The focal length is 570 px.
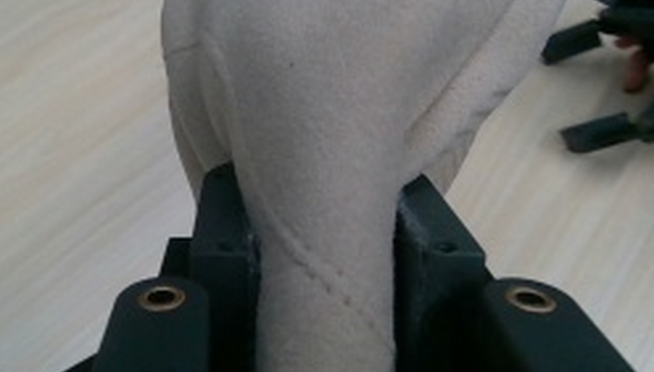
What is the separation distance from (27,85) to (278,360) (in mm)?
352

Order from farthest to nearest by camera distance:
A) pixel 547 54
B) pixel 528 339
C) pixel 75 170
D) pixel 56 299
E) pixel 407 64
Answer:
pixel 547 54 > pixel 75 170 > pixel 56 299 > pixel 407 64 > pixel 528 339

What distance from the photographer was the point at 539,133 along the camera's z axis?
41.2 centimetres

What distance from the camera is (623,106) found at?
43.8 cm

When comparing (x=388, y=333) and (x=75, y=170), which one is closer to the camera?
(x=388, y=333)

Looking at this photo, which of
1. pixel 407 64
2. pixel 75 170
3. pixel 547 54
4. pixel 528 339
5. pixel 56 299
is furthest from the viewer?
pixel 547 54

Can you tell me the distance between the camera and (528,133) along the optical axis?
41.1 cm

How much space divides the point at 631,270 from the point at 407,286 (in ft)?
1.086

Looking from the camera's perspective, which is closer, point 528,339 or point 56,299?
point 528,339

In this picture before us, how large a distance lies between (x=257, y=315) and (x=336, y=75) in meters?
0.036

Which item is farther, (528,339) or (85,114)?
(85,114)

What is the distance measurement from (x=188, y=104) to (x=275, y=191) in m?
0.039

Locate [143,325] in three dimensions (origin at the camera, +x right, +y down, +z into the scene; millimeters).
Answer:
(-21, 16, 65)

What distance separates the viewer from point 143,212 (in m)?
0.328

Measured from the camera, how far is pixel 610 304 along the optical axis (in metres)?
0.351

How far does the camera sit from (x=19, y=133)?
0.339m

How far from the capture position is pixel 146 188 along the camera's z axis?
0.336 meters

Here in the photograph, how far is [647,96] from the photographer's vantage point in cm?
44.8

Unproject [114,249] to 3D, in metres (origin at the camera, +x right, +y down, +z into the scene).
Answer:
(-0.120, 0.036, 0.313)

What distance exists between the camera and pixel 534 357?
6.5 centimetres

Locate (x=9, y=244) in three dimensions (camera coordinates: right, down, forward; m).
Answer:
(-0.179, 0.033, 0.303)

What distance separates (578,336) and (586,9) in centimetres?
48.1

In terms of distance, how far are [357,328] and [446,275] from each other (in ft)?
0.046
